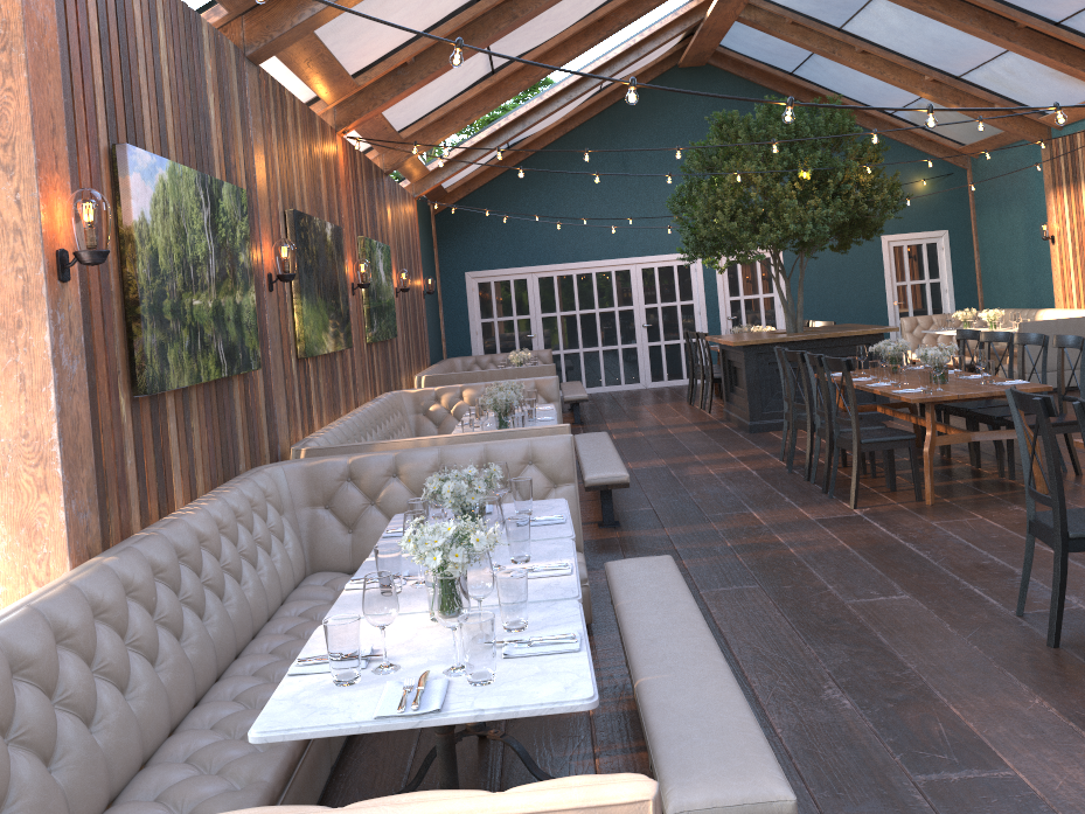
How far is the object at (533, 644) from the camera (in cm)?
272.6
